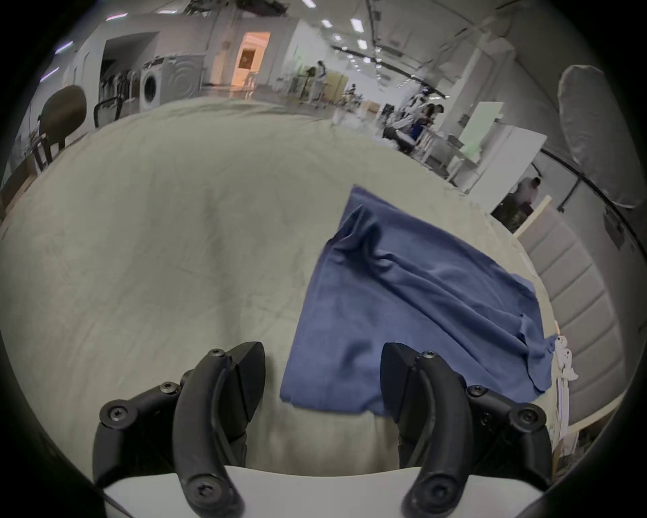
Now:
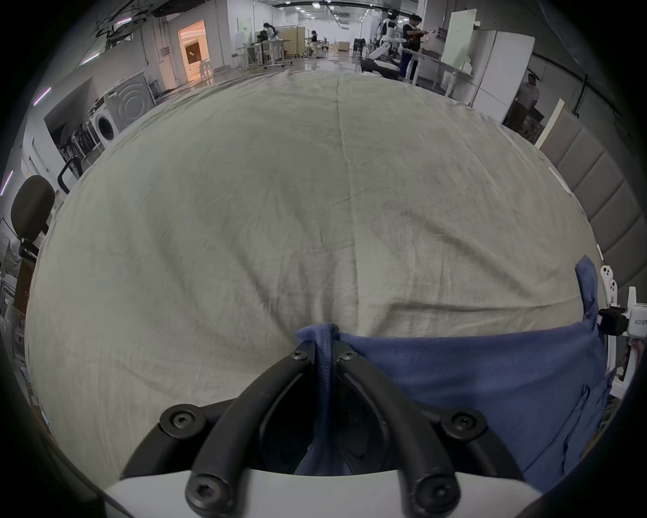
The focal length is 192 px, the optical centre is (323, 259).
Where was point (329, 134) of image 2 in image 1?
[370, 189]
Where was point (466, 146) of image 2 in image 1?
[455, 224]
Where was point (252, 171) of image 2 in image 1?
[323, 192]
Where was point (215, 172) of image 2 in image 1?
[294, 180]
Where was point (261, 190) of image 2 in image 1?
[331, 207]
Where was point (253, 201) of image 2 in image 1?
[327, 212]
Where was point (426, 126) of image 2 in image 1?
[430, 203]
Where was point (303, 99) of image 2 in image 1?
[350, 154]
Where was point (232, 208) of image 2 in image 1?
[312, 210]
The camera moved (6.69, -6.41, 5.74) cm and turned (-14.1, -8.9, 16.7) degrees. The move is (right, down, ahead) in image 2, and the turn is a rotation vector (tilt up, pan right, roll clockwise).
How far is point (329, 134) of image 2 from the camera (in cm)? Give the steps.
Match in image 1: (370, 189)
Lens distortion: too large to triangulate
Depth by eye ≈ 19.5 cm
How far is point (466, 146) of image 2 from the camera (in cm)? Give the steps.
Match in image 1: (455, 224)
Lens distortion: too large to triangulate
Depth by eye ≈ 22.7 cm
